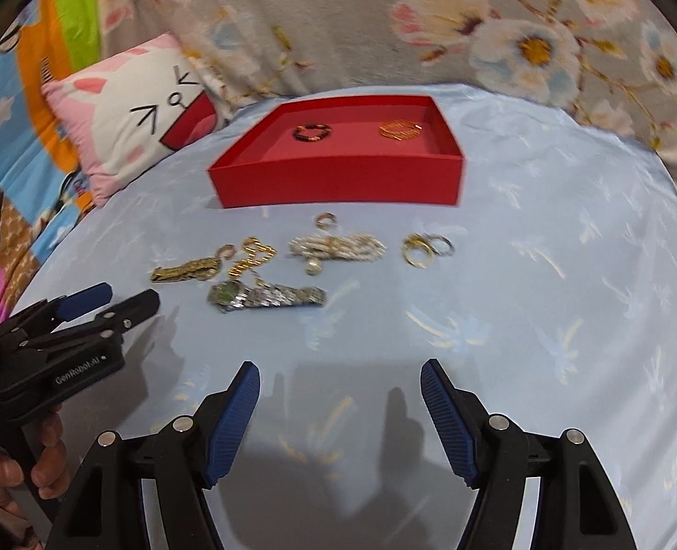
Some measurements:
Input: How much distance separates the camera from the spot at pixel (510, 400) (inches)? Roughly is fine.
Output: 5 inches
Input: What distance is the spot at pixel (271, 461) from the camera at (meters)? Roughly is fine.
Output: 0.12 meters
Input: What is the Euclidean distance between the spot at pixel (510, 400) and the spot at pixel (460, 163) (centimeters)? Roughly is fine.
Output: 18 centimeters
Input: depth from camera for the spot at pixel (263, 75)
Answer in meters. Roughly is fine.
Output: 0.51 meters
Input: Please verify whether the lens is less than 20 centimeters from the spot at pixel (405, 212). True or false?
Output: false
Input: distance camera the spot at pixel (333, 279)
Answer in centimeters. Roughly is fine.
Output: 20 centimeters
